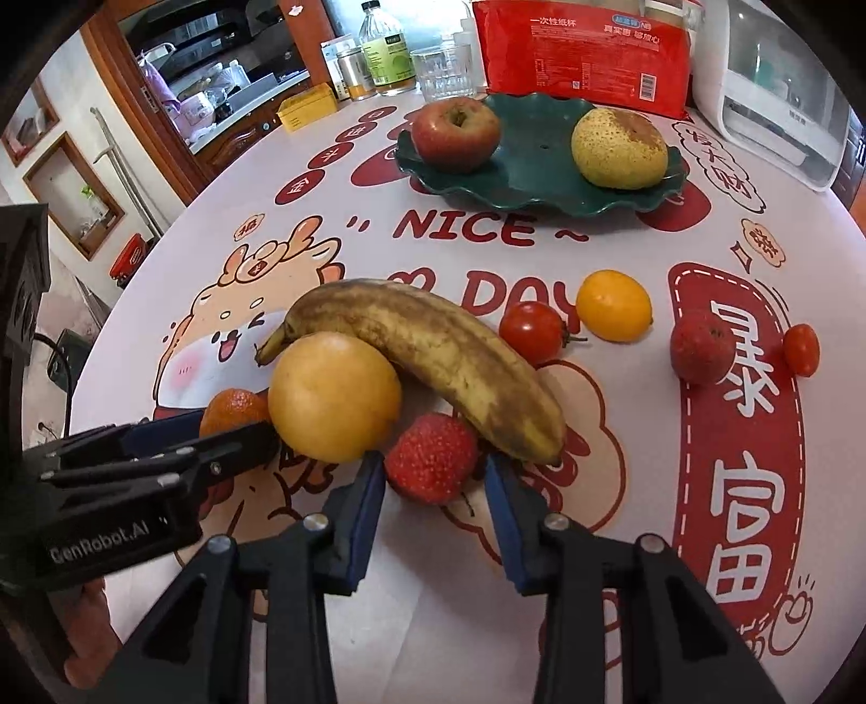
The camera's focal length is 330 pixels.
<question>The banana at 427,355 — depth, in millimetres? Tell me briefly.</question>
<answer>From where the picture was taken, the banana at 427,355 is about 123 mm away.</answer>
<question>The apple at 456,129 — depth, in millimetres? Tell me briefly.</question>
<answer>From where the picture was taken, the apple at 456,129 is about 182 mm away.</answer>
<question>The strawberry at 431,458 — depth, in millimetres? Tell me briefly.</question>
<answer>From where the picture was taken, the strawberry at 431,458 is about 107 mm away.</answer>
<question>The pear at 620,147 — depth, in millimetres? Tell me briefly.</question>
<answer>From where the picture was taken, the pear at 620,147 is about 145 mm away.</answer>
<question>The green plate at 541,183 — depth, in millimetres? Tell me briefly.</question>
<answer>From where the picture was taken, the green plate at 541,183 is about 198 mm away.</answer>
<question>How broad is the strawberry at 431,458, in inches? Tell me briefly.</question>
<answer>From the image, the width of the strawberry at 431,458 is estimated at 1.1 in.</answer>
